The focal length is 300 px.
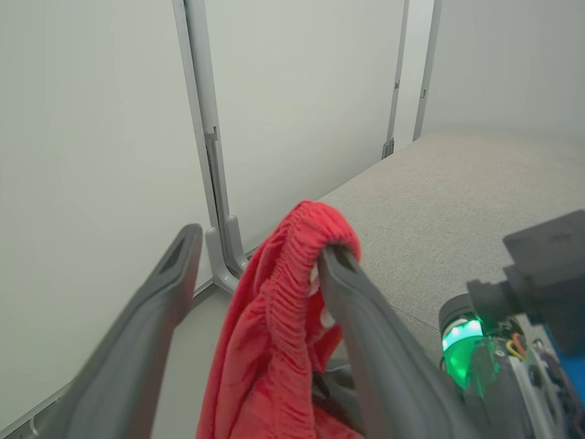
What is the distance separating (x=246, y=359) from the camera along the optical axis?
0.370 ft

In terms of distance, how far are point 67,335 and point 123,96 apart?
0.489 meters

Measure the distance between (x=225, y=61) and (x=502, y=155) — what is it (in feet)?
2.589

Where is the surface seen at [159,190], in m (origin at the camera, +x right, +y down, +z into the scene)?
(-0.294, -0.065, 0.638)

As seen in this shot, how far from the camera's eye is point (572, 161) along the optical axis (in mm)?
832

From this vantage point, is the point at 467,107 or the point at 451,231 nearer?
the point at 451,231

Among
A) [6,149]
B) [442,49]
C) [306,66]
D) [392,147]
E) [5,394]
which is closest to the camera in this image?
[6,149]

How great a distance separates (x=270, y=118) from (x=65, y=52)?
514 mm

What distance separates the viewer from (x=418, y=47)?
129.6 centimetres

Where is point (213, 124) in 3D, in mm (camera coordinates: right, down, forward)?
(-190, -230, 700)

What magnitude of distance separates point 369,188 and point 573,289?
64.7 cm

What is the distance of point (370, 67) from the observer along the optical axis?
1173 millimetres

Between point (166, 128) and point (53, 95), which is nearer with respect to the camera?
point (53, 95)

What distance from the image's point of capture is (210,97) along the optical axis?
2.192 feet

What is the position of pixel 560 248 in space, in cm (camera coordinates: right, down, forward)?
(7.7, 0.8, 8.9)

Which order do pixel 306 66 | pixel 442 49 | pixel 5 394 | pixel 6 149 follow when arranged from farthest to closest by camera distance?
pixel 442 49
pixel 306 66
pixel 5 394
pixel 6 149

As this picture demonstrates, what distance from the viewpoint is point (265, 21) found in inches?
28.07

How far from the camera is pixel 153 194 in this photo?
0.628 metres

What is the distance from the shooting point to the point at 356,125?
1237 mm

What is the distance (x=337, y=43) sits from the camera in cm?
96.5

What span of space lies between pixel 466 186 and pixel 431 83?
34.42 inches

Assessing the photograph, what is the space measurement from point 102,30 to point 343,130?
2.917 ft

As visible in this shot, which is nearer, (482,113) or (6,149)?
(6,149)
